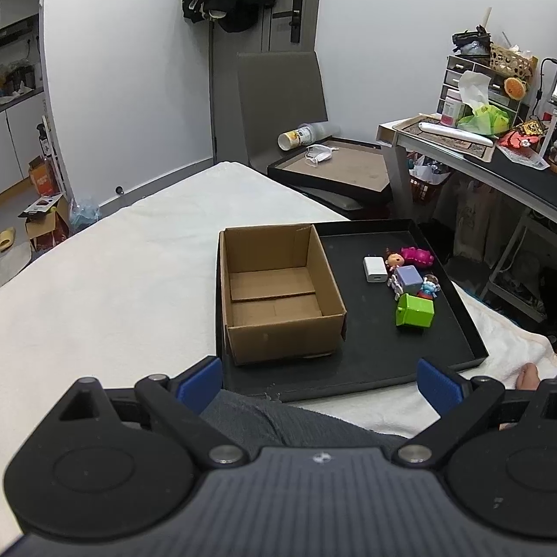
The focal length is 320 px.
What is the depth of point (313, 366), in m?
0.458
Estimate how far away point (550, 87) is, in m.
0.579
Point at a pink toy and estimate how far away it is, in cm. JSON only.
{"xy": [414, 256], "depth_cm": 60.6}
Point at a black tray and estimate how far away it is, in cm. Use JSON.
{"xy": [378, 354], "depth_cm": 48.1}
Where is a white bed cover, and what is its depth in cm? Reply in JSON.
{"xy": [118, 305], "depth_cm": 50.3}
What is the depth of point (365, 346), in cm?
49.1
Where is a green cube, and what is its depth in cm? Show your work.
Location: (414, 311)
Endpoints: (396, 309), (433, 312)
Size in the image = sqrt((433 - 396)**2 + (312 - 309)**2) = 37 px
Real size ~ 6.1 cm
Distance from the camera = focal length * real size / size in the image = 320 * 6.1 / 37 = 52.8 cm
